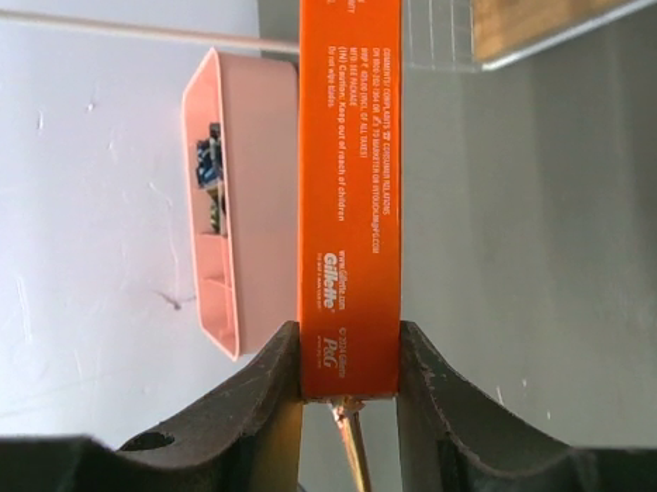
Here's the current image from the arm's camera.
the surface at (x=189, y=137) distance from viewpoint	72.8 centimetres
farther of the surface at (x=131, y=374) and the surface at (x=321, y=321)	The surface at (x=131, y=374)
depth order the surface at (x=237, y=144) vs the surface at (x=189, y=281) - farther	The surface at (x=189, y=281)
the surface at (x=90, y=276) observed depth	70.0 centimetres
lens-to-surface at (x=7, y=300) distance	66.6 centimetres
the surface at (x=90, y=276) to the surface at (x=131, y=374) dist	13.6 centimetres
